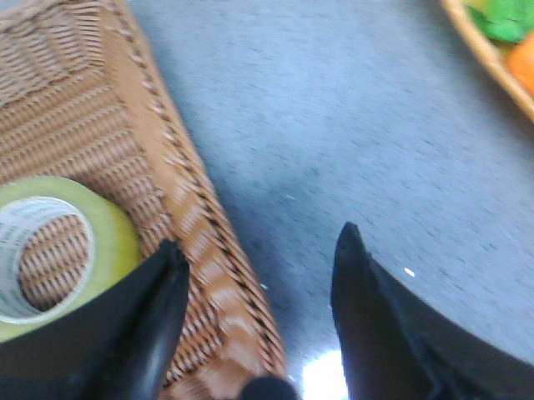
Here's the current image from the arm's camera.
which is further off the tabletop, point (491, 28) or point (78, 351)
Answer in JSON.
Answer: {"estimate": "point (78, 351)"}
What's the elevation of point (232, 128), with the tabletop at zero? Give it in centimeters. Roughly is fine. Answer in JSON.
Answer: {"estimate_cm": 0}
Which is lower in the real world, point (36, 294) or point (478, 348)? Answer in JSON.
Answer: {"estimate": "point (36, 294)"}
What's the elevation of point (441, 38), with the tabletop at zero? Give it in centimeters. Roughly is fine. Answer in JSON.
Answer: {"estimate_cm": 0}
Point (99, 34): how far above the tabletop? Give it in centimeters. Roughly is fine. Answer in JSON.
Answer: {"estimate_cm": 5}
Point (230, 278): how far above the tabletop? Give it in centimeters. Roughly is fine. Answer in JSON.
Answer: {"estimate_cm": 6}
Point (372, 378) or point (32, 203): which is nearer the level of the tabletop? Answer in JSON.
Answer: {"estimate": "point (32, 203)"}
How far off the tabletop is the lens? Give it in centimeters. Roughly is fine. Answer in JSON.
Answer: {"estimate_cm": 33}
